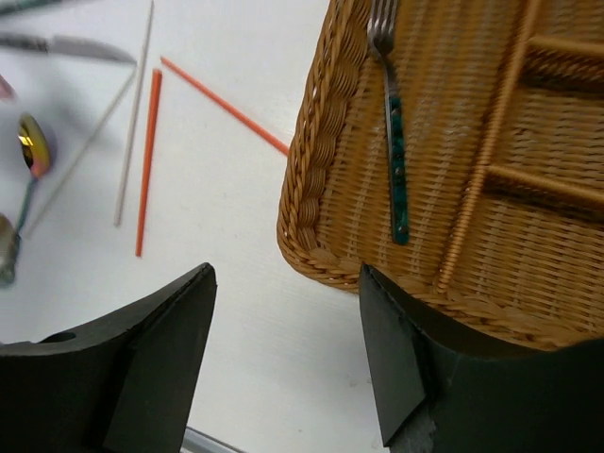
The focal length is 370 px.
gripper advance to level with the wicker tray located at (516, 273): 7.2 centimetres
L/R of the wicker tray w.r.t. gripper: Right
